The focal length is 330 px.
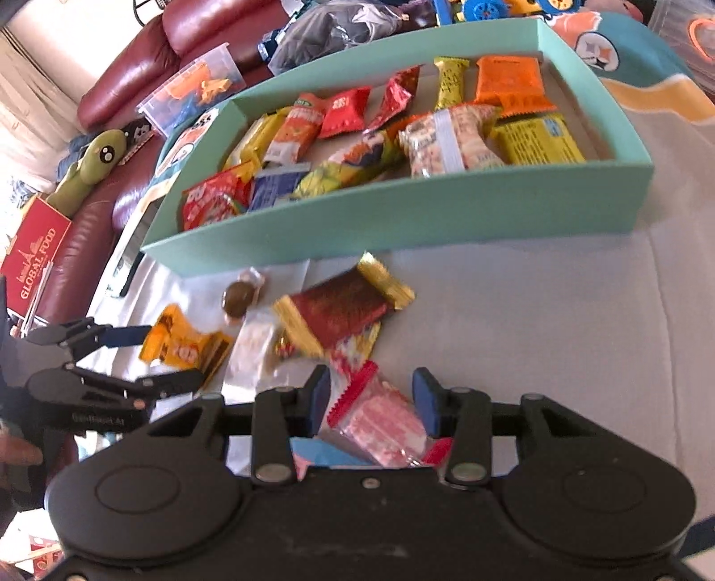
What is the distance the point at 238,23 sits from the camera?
2.539 ft

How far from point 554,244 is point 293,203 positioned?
0.506ft

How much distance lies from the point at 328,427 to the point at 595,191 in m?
0.189

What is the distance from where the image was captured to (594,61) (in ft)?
0.767

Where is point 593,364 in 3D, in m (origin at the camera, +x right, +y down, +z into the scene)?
(0.112, 0.034, 0.137)

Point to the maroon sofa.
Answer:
(187, 35)

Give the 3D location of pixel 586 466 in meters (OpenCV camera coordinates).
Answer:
(0.043, 0.034, 0.049)

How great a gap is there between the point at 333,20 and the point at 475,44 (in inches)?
15.10

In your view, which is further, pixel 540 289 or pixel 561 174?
pixel 540 289

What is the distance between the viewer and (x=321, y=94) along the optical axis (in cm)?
33.5

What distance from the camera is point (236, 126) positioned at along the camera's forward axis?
0.359m

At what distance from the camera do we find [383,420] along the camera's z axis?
0.152 metres

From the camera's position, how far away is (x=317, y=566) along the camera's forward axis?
35mm

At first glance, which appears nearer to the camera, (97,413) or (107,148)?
(97,413)

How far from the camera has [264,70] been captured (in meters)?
0.720

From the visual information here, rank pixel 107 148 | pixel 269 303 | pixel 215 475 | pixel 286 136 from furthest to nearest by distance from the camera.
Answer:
pixel 107 148 > pixel 286 136 > pixel 269 303 > pixel 215 475

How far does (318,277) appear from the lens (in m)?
0.227
